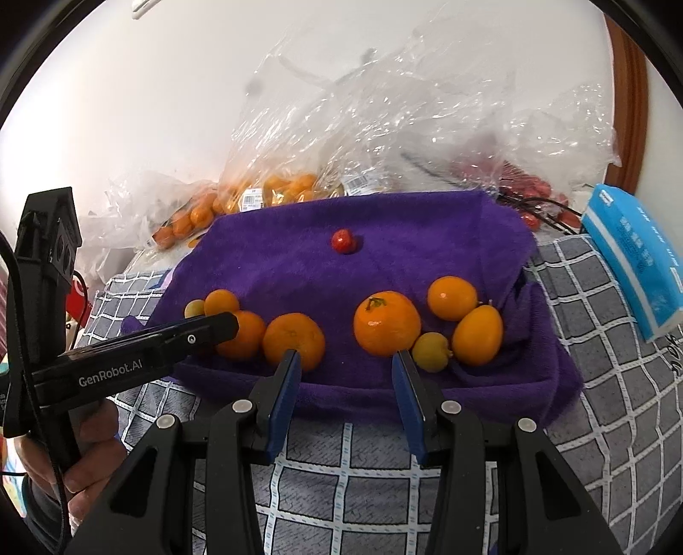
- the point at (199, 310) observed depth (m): 0.215
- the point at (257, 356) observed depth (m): 0.191
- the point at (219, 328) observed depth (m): 0.152
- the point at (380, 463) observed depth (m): 0.132
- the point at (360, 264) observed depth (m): 0.242
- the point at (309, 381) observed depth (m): 0.175
